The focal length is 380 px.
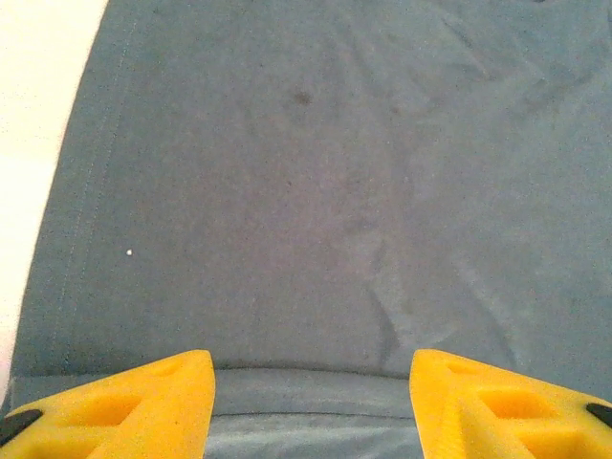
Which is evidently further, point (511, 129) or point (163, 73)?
point (511, 129)

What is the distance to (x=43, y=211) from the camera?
0.561ft

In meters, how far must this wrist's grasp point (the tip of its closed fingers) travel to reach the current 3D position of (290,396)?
0.126

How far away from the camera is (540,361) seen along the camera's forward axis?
0.294 metres

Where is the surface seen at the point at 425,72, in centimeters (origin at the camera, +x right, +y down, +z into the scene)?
(9.1, -12.0, 28.6)

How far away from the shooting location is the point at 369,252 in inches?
9.48

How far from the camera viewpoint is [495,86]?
1.049ft

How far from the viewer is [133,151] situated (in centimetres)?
19.1

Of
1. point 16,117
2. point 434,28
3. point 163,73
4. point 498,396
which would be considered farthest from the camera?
point 434,28

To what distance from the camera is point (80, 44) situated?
0.615 ft

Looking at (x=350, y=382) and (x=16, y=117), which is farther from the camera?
(x=350, y=382)

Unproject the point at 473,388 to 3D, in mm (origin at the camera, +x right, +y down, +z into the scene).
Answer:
(31, 30, 70)

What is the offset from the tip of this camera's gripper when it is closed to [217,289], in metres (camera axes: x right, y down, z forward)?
(-0.049, -0.003, 0.105)

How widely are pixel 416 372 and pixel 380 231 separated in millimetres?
162

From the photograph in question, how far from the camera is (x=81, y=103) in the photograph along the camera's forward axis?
0.184m

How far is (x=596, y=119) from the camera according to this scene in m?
0.381

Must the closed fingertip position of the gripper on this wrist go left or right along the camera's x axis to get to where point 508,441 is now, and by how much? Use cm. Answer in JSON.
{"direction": "right", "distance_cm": 2.8}

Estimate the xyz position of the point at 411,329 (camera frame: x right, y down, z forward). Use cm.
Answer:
(6.8, 6.5, 24.4)

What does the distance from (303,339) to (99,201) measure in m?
0.129

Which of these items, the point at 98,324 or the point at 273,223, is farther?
the point at 273,223

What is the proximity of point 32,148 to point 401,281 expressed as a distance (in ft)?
0.707

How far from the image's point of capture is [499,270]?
0.945 feet

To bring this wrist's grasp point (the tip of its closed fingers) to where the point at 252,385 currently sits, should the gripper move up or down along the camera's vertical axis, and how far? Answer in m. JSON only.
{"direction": "down", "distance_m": 0.048}

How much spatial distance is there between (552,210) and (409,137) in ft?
0.530

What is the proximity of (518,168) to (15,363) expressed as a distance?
1.182 ft

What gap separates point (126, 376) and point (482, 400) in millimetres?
70

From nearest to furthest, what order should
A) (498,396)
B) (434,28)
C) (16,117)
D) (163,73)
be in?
1. (498,396)
2. (16,117)
3. (163,73)
4. (434,28)
